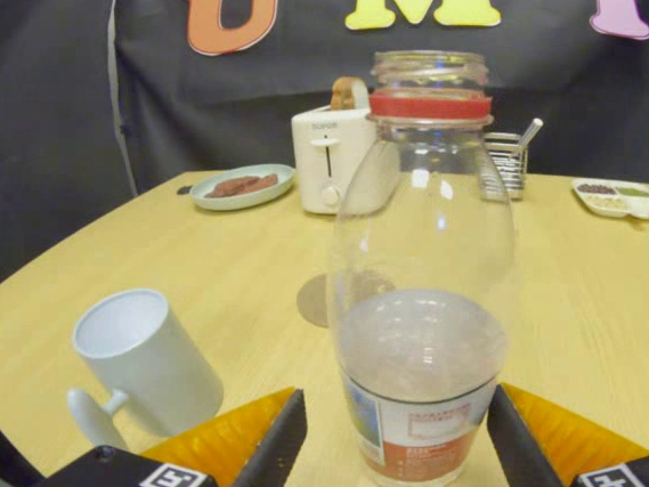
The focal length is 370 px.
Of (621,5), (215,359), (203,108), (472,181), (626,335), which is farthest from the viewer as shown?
(203,108)

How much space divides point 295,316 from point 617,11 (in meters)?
0.91

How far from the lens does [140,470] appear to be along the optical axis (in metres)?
0.07

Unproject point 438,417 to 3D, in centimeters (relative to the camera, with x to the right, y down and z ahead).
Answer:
(3.7, 6.9, 11.1)

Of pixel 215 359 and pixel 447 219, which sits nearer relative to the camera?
pixel 447 219

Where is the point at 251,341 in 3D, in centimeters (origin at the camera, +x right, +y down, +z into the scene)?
(-6.9, 10.1, 32.8)

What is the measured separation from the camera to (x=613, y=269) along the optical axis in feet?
0.99

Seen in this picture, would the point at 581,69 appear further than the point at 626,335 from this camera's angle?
Yes

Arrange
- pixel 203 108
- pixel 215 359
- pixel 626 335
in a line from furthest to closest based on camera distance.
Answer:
pixel 203 108 → pixel 215 359 → pixel 626 335

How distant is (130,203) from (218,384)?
0.71m

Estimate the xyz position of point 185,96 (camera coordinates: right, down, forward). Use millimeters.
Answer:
(-423, -480, 959)

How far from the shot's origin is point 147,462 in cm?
7.4

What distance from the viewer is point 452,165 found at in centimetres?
8.8

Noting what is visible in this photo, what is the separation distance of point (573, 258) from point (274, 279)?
33.1cm

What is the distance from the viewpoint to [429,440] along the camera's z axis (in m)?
0.12

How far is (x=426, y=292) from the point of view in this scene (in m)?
0.09

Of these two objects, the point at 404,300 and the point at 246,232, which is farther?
the point at 246,232

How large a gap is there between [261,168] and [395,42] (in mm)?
429

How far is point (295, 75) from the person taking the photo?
0.82 metres

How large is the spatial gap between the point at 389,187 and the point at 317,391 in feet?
0.73

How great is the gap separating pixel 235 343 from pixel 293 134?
325mm

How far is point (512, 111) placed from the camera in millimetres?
668

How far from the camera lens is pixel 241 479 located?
8.0 centimetres
